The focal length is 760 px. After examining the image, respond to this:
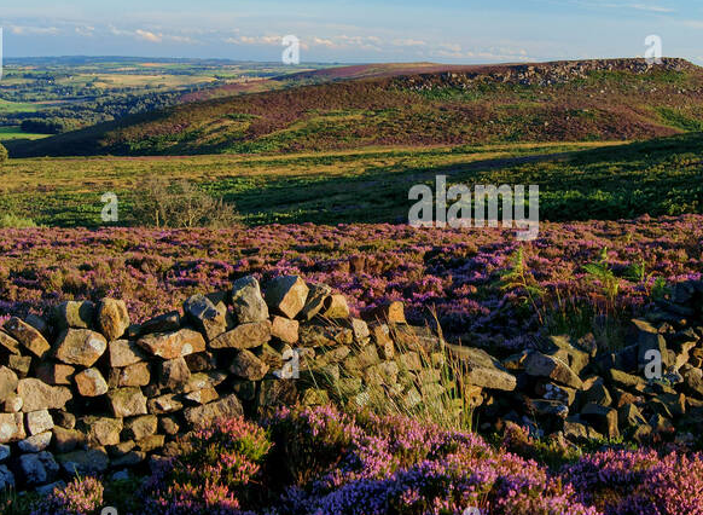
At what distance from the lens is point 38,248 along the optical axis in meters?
21.3

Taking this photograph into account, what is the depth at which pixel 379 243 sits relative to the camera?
66.6ft

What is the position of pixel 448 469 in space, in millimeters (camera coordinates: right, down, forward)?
(652, 1399, 4964)

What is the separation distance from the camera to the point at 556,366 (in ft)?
24.6

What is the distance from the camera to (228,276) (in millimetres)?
16280

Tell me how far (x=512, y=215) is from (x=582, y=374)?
2757 cm

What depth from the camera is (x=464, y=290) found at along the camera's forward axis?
13172mm

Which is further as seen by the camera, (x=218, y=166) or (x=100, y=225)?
(x=218, y=166)

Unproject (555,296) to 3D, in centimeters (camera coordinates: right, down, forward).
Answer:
(327, 63, 1180)

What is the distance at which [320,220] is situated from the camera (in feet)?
119

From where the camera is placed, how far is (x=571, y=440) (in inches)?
264

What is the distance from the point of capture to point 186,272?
1685 centimetres

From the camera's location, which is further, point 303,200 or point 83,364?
point 303,200

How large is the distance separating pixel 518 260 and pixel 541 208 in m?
22.2

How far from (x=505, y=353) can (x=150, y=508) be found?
5.08 m

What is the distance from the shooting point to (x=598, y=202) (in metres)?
35.3

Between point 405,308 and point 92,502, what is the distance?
713 cm

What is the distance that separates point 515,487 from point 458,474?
1.25ft

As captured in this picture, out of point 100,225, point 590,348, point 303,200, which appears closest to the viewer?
point 590,348

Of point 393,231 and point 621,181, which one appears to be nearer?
point 393,231

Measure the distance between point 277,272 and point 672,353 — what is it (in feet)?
30.9

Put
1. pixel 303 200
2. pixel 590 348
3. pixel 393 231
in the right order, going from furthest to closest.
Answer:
pixel 303 200, pixel 393 231, pixel 590 348

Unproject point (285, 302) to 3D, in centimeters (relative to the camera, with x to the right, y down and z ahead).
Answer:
(-56, 41, 708)
